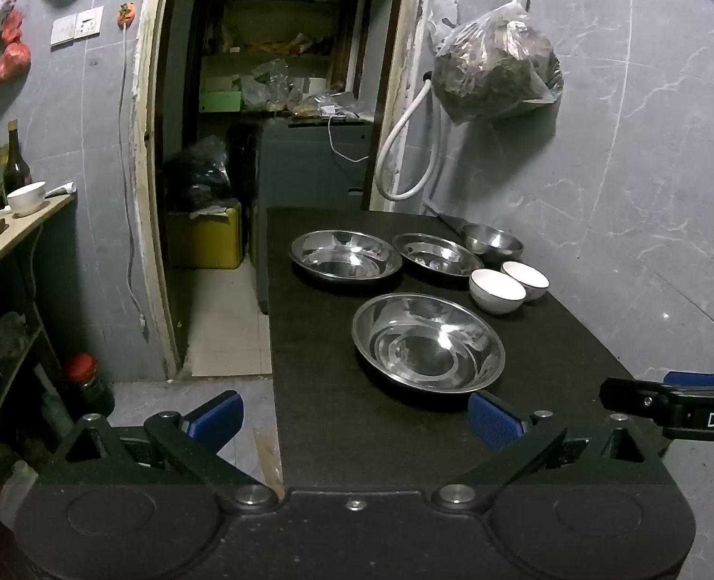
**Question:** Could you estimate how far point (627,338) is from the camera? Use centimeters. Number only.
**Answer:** 40.2

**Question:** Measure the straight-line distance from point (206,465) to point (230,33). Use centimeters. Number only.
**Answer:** 231.4

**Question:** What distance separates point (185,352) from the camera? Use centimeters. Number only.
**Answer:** 131.9

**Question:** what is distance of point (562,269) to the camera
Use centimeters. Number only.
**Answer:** 54.2

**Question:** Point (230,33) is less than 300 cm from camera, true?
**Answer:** yes

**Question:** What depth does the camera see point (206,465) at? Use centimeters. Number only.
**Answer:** 6.5

